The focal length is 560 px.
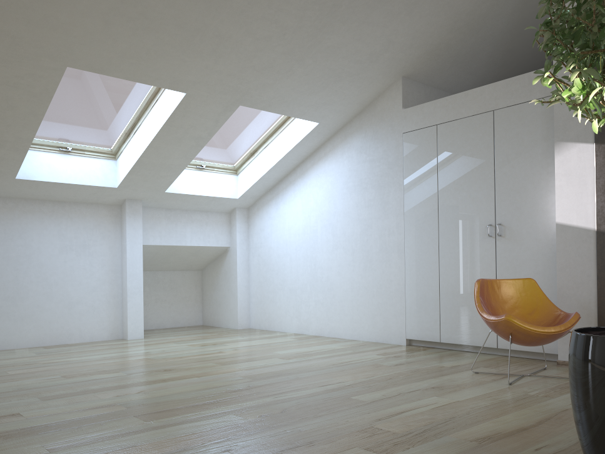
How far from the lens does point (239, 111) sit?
654 centimetres

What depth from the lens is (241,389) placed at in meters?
3.76

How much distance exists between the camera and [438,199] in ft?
18.1

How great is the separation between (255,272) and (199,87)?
3182mm

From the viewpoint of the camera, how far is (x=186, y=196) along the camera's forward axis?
24.0 feet

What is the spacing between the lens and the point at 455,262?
530cm

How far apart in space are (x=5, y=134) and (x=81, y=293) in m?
2.12

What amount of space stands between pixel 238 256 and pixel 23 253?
2679mm

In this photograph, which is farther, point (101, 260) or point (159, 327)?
point (159, 327)

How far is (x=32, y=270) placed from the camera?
641 cm

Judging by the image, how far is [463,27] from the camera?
5452mm

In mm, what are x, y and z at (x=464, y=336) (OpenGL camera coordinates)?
(1552, -1047, -5176)

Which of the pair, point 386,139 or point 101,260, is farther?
point 101,260

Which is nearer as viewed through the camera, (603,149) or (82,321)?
(603,149)

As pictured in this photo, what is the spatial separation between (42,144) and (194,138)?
1.62 metres

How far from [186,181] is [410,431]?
5267mm

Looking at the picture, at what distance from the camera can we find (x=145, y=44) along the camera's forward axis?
4720 millimetres

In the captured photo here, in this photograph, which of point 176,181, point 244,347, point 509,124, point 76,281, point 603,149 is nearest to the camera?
point 603,149

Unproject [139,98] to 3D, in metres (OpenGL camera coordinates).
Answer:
(-1.66, 1.30, -5.93)

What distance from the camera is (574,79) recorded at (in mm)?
1947

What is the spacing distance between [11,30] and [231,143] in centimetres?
310

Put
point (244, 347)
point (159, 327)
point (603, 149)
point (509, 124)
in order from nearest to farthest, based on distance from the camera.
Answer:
1. point (603, 149)
2. point (509, 124)
3. point (244, 347)
4. point (159, 327)

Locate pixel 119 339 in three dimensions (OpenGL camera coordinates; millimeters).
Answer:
(-2234, -1385, -6882)
